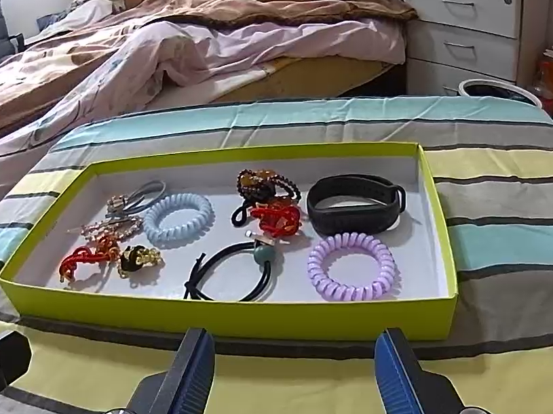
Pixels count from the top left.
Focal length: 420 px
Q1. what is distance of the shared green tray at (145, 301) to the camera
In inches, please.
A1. approximately 8.0 inches

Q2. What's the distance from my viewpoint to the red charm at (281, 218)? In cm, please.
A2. approximately 27.1 centimetres

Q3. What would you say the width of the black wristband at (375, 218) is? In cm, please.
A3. approximately 7.0 centimetres

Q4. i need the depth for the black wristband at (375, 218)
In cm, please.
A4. approximately 25.7 centimetres

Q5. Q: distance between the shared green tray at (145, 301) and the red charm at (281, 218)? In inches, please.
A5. approximately 4.2 inches

